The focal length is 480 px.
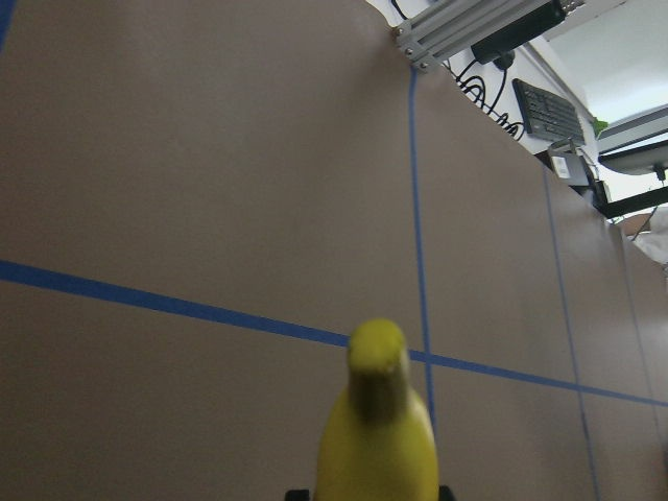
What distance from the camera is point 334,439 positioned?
7.76 inches

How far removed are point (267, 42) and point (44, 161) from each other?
0.763ft

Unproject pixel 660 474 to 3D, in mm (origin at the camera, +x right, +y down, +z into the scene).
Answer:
(630, 429, 929)

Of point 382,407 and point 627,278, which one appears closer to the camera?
point 382,407

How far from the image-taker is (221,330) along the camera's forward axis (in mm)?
333

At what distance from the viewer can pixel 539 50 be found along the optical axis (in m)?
1.371

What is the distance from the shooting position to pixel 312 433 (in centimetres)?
36.7

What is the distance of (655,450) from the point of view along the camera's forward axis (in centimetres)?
95.2

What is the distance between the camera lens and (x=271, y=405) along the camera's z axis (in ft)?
1.140

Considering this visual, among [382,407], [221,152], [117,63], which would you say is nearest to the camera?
[382,407]

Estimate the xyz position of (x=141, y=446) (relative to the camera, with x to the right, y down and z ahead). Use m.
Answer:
(-0.111, 0.111, 0.278)

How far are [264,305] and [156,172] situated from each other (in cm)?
12.1

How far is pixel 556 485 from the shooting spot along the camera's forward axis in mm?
622

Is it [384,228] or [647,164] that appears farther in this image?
[647,164]

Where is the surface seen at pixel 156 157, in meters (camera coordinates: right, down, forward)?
(-0.120, -0.065, 0.328)

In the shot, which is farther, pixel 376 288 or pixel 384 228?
pixel 384 228

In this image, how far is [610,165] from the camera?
1103 millimetres

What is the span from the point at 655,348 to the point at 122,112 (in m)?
1.255

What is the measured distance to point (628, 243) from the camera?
1.189 meters

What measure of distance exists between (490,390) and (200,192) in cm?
40.7

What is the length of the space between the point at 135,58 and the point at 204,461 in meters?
0.272

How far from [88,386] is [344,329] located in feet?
0.689

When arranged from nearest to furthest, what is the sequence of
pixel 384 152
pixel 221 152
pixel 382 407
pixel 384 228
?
pixel 382 407, pixel 221 152, pixel 384 228, pixel 384 152
